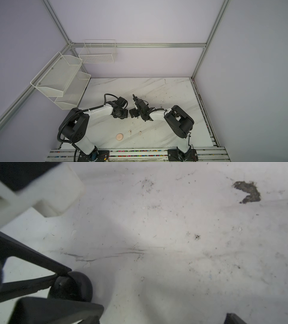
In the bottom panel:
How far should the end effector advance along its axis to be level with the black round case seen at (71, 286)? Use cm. 4.7
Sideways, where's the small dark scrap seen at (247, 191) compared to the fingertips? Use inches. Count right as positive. 3.7
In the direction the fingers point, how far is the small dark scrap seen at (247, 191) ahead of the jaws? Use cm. 9.5
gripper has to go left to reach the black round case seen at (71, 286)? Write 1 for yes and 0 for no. 1
